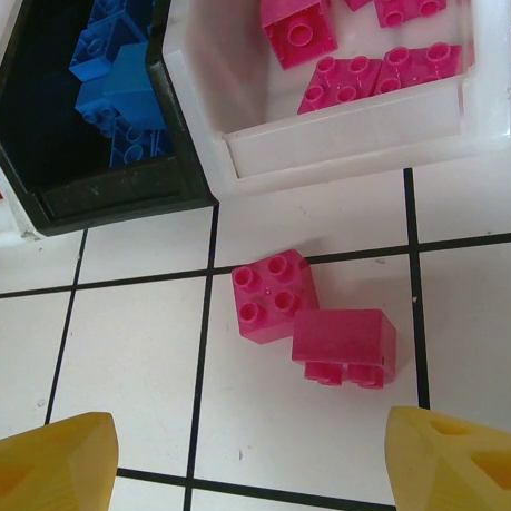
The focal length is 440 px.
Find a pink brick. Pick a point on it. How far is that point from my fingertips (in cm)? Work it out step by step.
Where the fingertips would meet: pixel (248, 434), depth ~ 9.3 cm
Pink brick: pixel (297, 27), depth ~ 22.4 cm
Forward = object depth - fingertip depth = 22.4 - 9.3 = 13.1 cm
Right of the fingertips ~ 2.8 cm
Down from the fingertips ~ -16.0 cm
Total distance = sqrt(forward**2 + right**2 + down**2) = sqrt(13.1**2 + 2.8**2 + (-16.0)**2) = 20.9 cm
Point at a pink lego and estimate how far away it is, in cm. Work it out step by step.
Position in the image: (275, 288)
Edge pixels: (265, 258), (283, 338)
Size in the image = sqrt((283 - 265)**2 + (338 - 258)**2) = 82 px
Actual size ~ 3.5 cm
Distance = focal length * actual size / size in the image = 440 * 3.5 / 82 = 18.8 cm
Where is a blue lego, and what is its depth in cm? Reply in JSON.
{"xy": [126, 89], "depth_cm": 21.9}
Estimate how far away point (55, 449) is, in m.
0.07
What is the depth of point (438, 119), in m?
0.16
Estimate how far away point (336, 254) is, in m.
0.20
